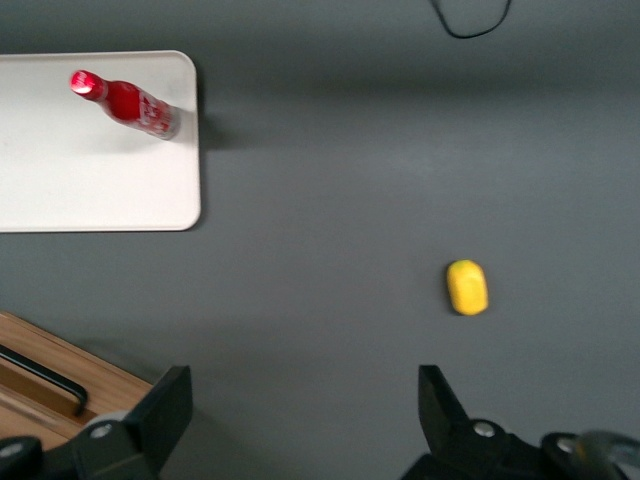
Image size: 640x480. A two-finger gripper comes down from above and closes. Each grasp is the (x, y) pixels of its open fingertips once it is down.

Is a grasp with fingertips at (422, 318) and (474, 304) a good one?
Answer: No

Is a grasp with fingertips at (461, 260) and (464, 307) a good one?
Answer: No

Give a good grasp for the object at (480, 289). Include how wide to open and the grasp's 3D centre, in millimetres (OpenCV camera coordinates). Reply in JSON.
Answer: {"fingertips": [[437, 293], [489, 278]], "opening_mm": 79, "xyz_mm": [204, 67, 568]}

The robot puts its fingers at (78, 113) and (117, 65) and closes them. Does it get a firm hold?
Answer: Yes

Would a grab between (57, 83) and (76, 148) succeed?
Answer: No

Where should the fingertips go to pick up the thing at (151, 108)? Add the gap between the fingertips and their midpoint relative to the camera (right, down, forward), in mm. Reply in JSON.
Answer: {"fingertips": [[99, 115], [117, 75]], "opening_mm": 49, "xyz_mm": [-242, -162, 428]}

